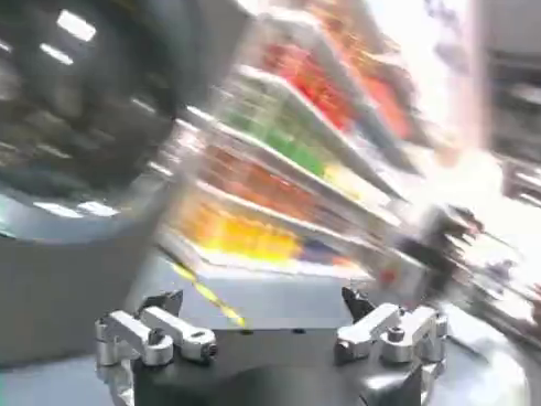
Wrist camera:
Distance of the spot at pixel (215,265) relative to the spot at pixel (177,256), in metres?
0.208 metres
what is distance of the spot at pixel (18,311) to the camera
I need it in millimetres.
722 millimetres
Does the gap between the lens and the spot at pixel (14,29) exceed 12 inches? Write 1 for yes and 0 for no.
1
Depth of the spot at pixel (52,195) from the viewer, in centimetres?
70.4 centimetres
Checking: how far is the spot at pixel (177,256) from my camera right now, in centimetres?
193.8 centimetres
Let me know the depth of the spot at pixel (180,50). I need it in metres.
0.763 metres
